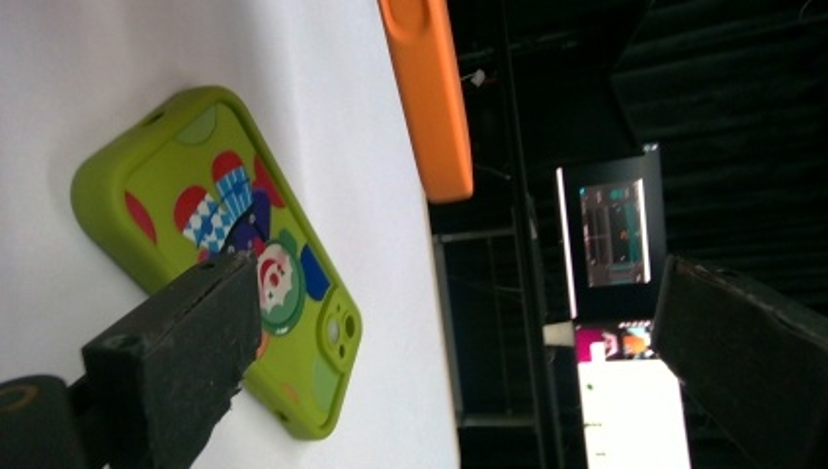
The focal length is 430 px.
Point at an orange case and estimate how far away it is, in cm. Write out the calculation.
Pixel: (430, 96)
Edge pixels: (402, 104), (461, 92)
Apparent span = √((461 - 402)² + (104 - 92)²) = 60 px
Real span ≈ 1.3 cm
Distance = focal length · real span / apparent span = 430 · 1.3 / 60 = 9.3 cm
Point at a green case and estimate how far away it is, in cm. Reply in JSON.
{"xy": [206, 196], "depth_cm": 14.4}
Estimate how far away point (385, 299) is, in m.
0.320
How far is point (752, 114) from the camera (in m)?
1.555
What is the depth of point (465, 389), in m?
1.869
